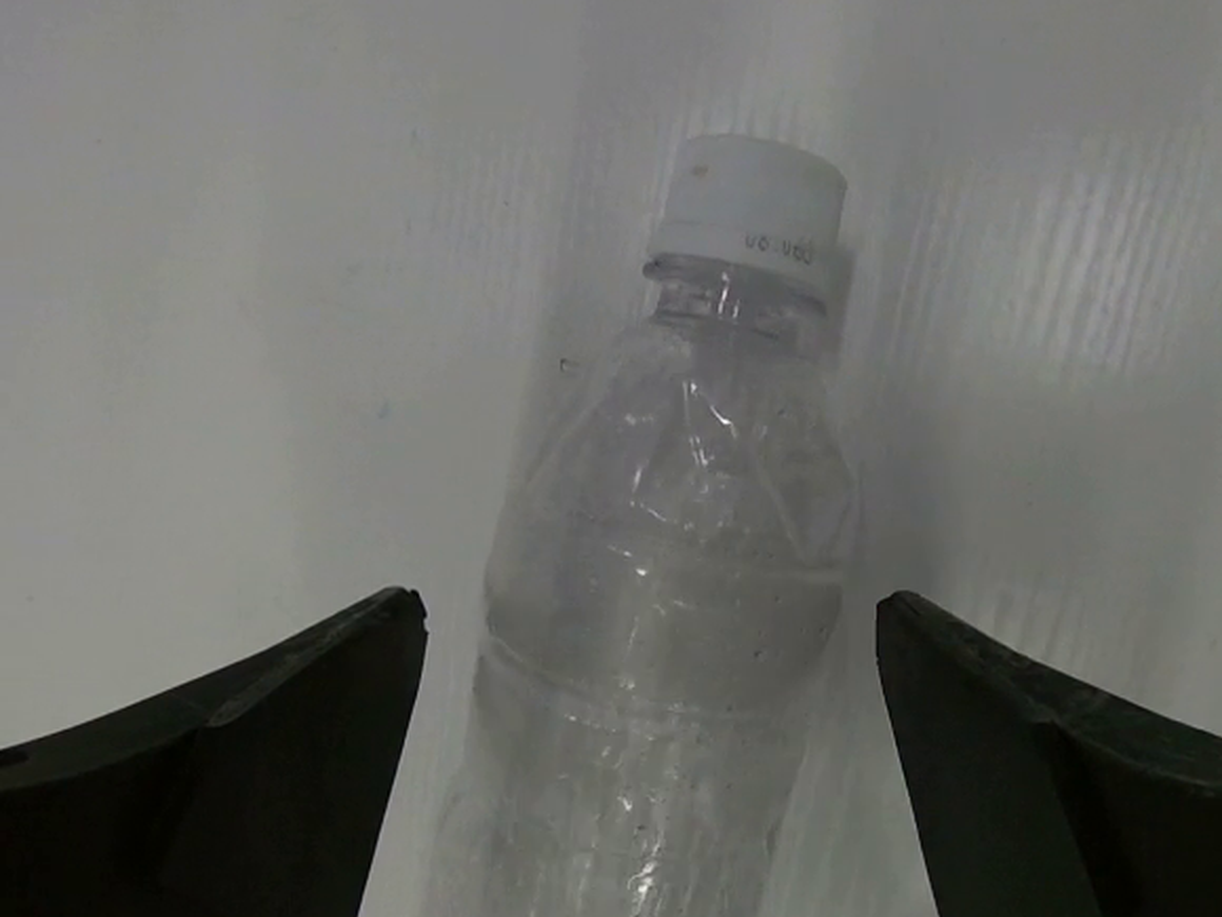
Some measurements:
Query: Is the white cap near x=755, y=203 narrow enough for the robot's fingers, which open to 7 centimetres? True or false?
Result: True.
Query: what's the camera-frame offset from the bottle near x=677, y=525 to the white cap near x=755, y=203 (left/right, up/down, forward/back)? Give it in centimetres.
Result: 1.4 centimetres right, then 5.7 centimetres up, then 0.7 centimetres forward.
